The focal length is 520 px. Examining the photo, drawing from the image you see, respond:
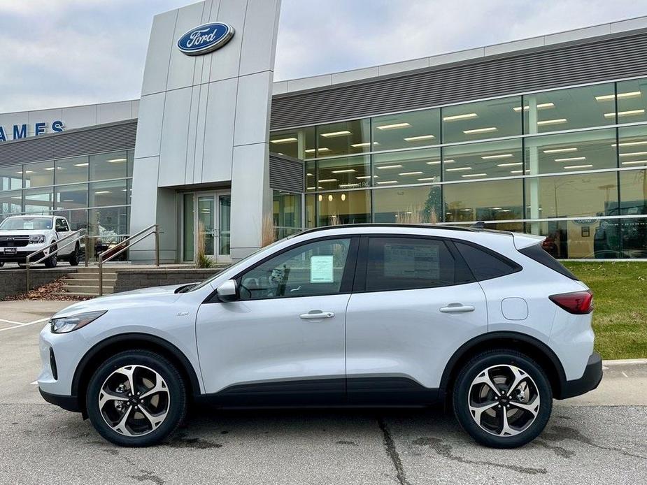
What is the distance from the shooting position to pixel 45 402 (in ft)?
17.7

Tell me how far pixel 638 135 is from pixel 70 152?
23523mm

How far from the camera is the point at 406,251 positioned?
4191mm

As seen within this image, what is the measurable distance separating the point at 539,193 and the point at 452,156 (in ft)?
10.7

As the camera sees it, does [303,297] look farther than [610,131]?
No

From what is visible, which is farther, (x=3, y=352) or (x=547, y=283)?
(x=3, y=352)

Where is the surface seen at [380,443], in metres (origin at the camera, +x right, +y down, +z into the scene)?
(0.45, 1.59, 4.11)

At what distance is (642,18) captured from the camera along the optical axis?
22.5m

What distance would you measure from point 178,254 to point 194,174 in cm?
352

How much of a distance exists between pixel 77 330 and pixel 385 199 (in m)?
16.2

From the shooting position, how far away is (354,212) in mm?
20141

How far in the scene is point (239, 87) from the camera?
17156 mm

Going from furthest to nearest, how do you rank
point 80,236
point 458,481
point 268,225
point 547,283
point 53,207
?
point 53,207 > point 80,236 > point 268,225 > point 547,283 > point 458,481

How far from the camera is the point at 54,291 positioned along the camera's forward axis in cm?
1473

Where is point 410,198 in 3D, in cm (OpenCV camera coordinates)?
(322, -161, 1912)

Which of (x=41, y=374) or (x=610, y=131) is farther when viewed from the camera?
(x=610, y=131)

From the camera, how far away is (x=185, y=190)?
19.3 meters

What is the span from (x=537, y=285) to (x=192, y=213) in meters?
16.7

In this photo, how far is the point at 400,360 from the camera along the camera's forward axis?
12.9ft

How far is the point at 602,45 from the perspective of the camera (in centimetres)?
1588

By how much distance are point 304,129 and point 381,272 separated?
1767 cm

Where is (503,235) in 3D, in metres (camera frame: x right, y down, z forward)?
(1.51, -0.06, 4.35)

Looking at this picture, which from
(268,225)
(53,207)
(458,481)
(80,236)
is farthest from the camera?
(53,207)
